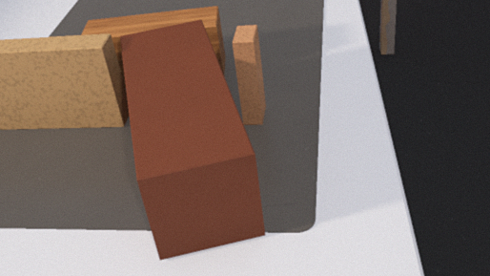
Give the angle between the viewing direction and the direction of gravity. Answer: 54 deg
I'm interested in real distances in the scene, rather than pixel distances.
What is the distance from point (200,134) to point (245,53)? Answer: 9 centimetres
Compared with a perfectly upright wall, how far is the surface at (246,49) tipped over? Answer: 0 deg
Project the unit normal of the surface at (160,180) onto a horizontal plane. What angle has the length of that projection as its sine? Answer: 89 deg
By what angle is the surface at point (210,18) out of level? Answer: 0 deg
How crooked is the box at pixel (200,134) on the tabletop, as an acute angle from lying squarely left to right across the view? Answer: 77 deg
